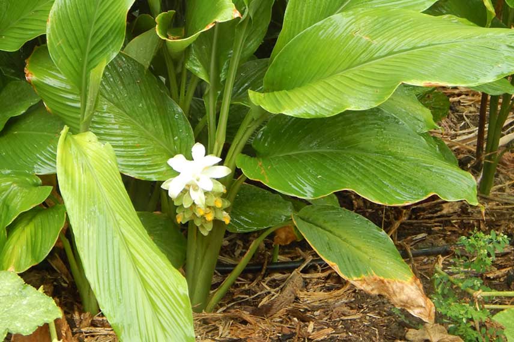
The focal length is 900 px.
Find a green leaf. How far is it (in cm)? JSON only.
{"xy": [353, 160], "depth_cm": 161.3}
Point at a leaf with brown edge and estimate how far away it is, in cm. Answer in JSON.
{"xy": [364, 257], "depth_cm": 160.2}
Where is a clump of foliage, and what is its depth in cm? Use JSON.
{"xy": [469, 288], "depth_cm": 169.0}
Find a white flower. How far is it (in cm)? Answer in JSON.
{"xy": [194, 174], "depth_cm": 152.8}
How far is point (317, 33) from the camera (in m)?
1.569
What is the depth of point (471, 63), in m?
1.438
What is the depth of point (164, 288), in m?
1.343
